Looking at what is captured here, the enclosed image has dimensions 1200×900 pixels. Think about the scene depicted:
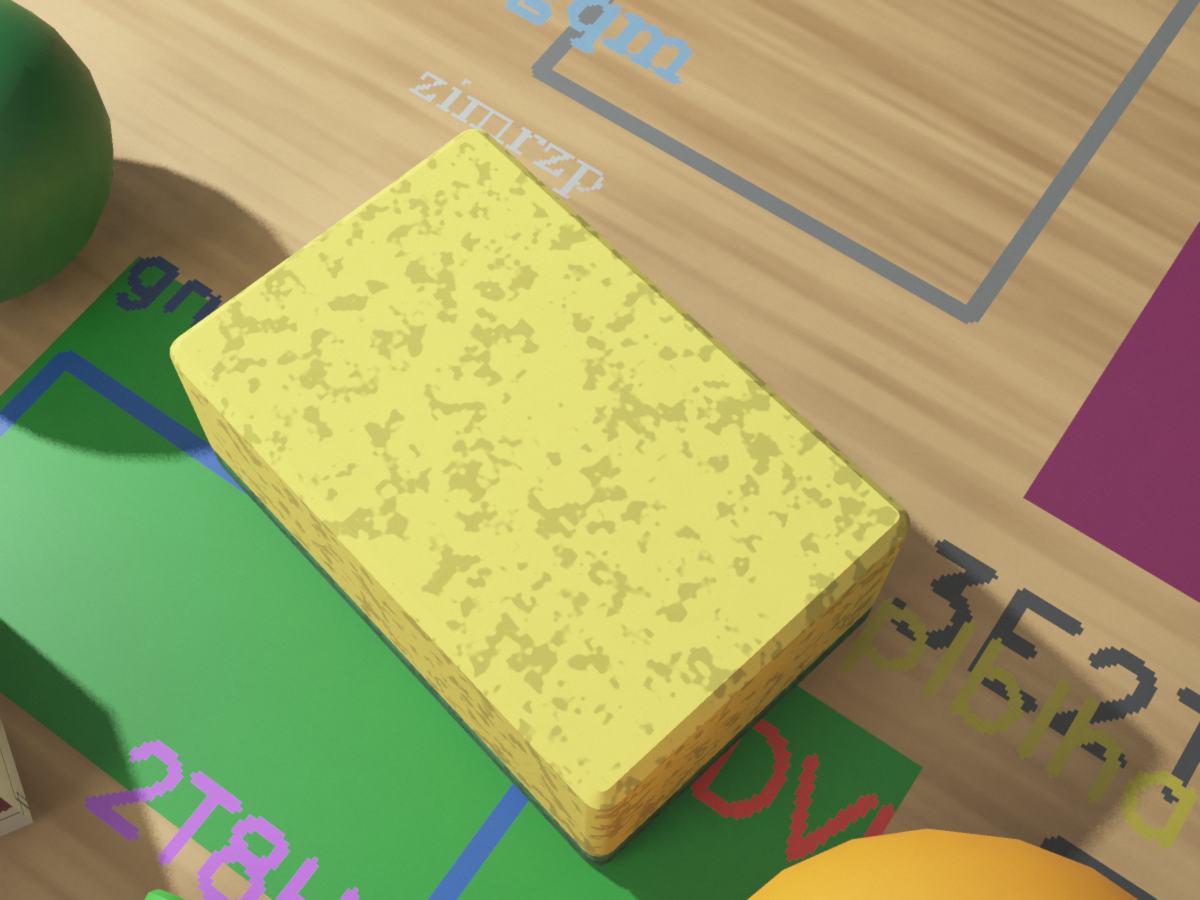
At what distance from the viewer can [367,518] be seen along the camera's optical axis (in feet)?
0.779

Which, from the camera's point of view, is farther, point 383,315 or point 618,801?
point 383,315

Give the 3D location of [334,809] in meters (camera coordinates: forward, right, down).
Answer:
(0.258, -0.043, 0.058)

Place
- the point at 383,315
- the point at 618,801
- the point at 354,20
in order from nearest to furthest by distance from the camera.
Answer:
the point at 618,801 → the point at 383,315 → the point at 354,20

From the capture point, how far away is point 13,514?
0.921ft

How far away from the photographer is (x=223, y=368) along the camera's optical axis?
0.248 meters

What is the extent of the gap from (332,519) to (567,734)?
0.048 meters

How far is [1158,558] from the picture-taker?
280 millimetres

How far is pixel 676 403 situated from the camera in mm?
247

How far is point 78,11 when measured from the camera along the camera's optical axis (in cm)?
33.1

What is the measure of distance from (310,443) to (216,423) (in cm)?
2.3

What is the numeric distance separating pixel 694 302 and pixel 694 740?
10.0 centimetres

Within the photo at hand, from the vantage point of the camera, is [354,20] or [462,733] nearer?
[462,733]

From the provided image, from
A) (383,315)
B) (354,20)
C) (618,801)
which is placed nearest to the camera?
(618,801)

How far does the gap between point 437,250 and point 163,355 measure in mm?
67

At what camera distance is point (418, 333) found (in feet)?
0.825

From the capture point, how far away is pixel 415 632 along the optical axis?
239 millimetres

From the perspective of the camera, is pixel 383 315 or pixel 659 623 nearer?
pixel 659 623

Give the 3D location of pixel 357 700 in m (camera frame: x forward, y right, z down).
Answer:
(0.267, -0.041, 0.042)

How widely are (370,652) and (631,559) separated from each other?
0.193 feet

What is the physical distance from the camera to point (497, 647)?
0.229 m

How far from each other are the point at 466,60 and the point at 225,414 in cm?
11.4

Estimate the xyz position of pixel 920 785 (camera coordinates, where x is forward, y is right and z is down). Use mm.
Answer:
(262, 53, 55)
